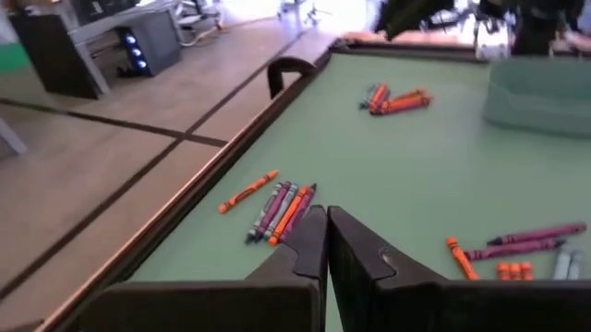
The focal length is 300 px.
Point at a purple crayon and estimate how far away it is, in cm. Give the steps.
Location: (542, 244)
Edges: (467, 255), (564, 241)
Size in pixels = √((564 − 467)² + (255 − 241)²) = 98 px
True size ≈ 8.9 cm
Distance from the camera = focal length × true size / size in pixels = 300 × 8.9 / 98 = 27.2 cm
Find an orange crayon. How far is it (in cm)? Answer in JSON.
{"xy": [255, 185], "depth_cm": 40.1}
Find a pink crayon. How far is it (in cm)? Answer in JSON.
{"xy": [310, 190], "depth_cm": 37.5}
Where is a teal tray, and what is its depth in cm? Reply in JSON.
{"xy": [522, 88], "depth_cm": 44.0}
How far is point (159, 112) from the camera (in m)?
2.42
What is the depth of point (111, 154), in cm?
204.9
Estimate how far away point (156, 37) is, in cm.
307.4
